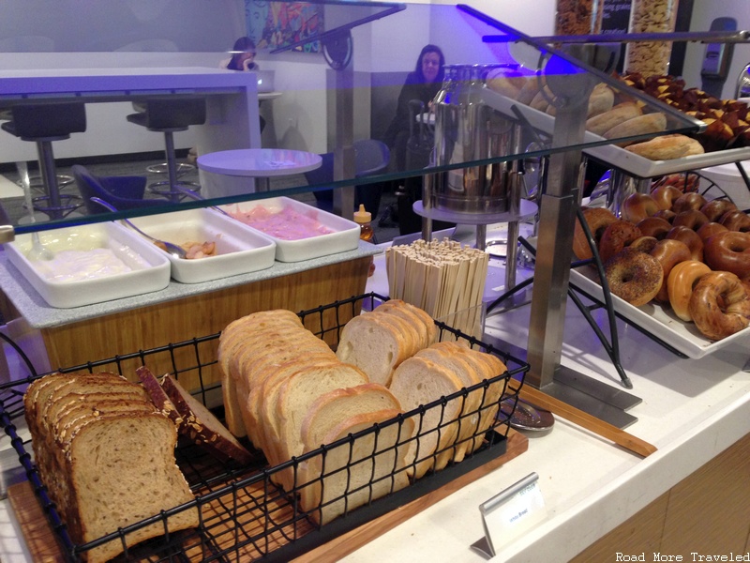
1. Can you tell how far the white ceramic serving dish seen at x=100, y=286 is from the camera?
1.27 m
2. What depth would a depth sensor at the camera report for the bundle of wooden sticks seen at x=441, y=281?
1.41 m
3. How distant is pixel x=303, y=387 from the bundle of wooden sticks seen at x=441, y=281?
0.32 m
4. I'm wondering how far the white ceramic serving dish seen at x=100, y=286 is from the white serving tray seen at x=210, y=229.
0.28 m
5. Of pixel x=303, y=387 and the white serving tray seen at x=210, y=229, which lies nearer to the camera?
Pixel x=303, y=387
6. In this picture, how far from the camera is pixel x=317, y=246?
1.45 m
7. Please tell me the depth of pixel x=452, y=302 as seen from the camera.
1.45 m
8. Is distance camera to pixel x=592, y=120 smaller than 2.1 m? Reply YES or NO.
YES
